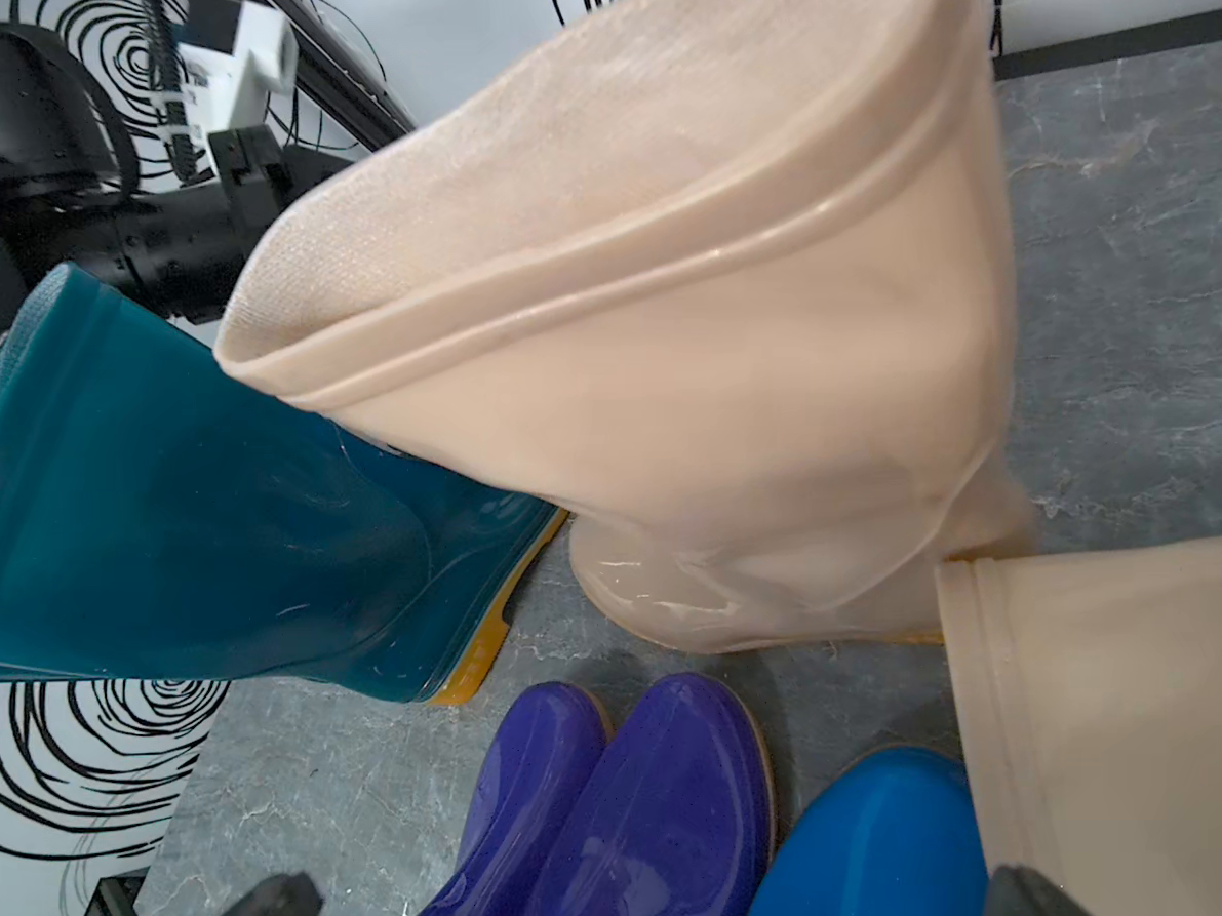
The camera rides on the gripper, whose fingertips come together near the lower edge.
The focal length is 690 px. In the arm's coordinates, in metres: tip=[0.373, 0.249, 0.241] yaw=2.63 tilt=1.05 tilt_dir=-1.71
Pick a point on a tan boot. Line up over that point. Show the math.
Tan boot: pixel (657, 291)
Spot straight below the gripper: (943, 902)
Gap right in the picture ~ 0.012 m, ignoring height (the point only appears left of the landing spot because of the viewpoint)
Gap up in the picture ~ 0.081 m
Picture right, in the arm's axes = (cos(yaw), sin(yaw)) = (cos(2.63), sin(2.63)) = (-0.872, 0.490)
Picture up, in the arm's axes = (-sin(yaw), cos(yaw)) = (-0.490, -0.872)
Move = gap right * picture right + gap up * picture up = 0.012 * (-0.872, 0.490) + 0.081 * (-0.490, -0.872) = (-0.050, -0.065) m
Target = tip + move = (0.373, 0.249) + (-0.050, -0.065) = (0.323, 0.184) m
Length of the move = sqrt((-0.050)**2 + (-0.065)**2) = 0.082 m
Already lined up (within 0.02 m)? 0.082 >= 0.02, so no
